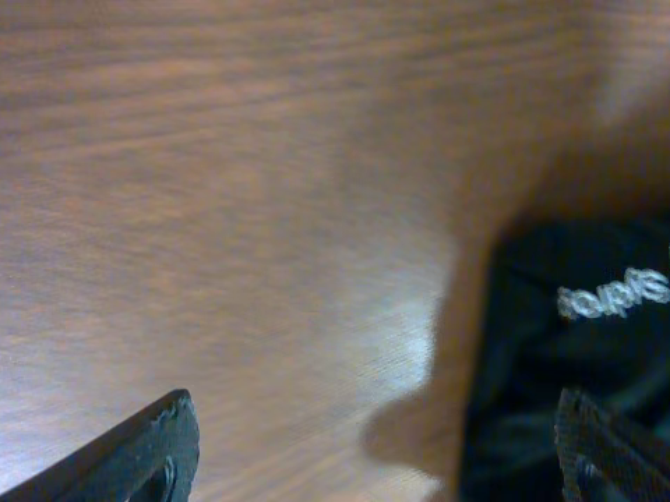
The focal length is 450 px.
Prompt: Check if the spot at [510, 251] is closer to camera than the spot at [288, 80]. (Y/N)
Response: N

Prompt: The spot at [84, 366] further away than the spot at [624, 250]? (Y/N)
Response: N

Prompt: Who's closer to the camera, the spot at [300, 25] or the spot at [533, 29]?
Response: the spot at [300, 25]

